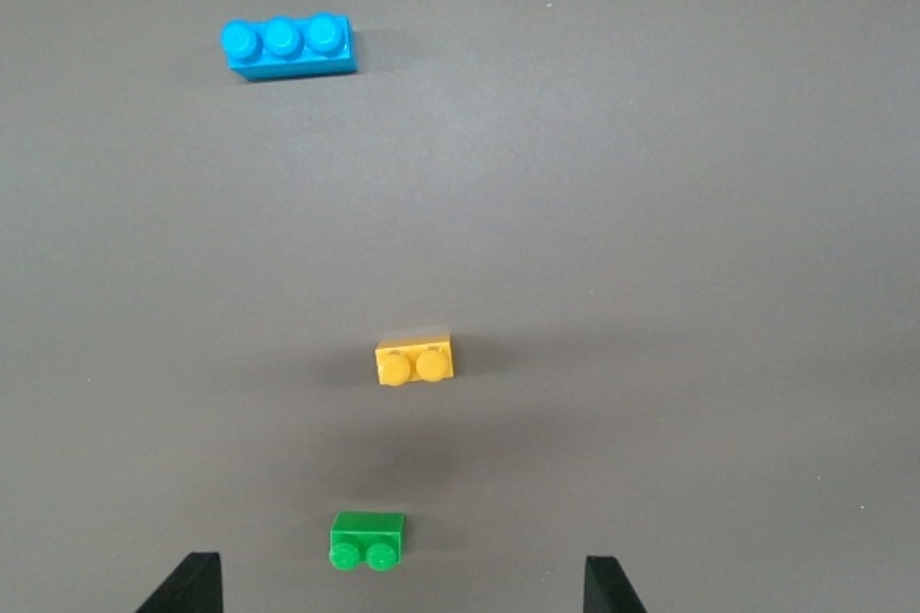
Before I pick it up, is the green brick at pixel (364, 542) wider than 3 cm? True or false? -> True.
How far away from the viewer does the green brick at pixel (364, 542) sit? Reply in plain English. -> It's roughly 54.5 cm from the lens.
How far away does the blue brick at pixel (289, 45) sit from the point where this was shot? Reply in plain English. -> Its depth is about 45.2 cm.
Give the depth of the block relative to the camera. Reply in plain English. -> Maybe 51.9 cm.
